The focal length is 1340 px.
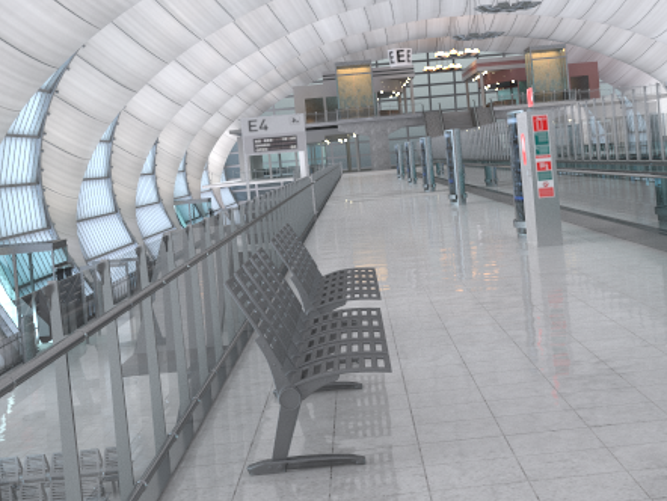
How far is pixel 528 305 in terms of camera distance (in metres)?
11.5

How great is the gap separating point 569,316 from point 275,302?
403 cm

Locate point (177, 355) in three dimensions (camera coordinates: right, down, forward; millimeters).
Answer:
(-868, 581, 7652)

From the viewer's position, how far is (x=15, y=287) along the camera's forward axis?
53.3 meters

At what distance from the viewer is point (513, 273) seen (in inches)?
568

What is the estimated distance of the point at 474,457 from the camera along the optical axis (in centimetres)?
613

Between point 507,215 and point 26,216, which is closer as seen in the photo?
point 507,215

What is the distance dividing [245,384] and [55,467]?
4233mm

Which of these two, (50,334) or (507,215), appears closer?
(50,334)

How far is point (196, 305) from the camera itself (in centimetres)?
861

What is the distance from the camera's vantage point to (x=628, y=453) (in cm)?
591

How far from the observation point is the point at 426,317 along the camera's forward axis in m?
11.4

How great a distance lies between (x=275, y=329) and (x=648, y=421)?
187 cm

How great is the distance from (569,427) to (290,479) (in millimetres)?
1423

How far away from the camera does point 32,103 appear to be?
6108cm

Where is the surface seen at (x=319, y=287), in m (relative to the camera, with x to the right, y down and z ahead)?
(-0.11, 0.28, 10.46)

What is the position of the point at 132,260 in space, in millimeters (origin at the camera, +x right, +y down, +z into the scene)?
(-948, 41, 6443)

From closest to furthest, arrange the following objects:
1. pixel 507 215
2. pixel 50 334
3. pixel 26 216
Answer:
pixel 50 334, pixel 507 215, pixel 26 216

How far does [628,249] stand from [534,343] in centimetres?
707

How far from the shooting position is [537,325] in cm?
1026

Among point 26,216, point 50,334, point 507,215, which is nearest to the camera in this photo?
point 50,334

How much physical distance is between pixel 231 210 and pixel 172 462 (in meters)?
5.04
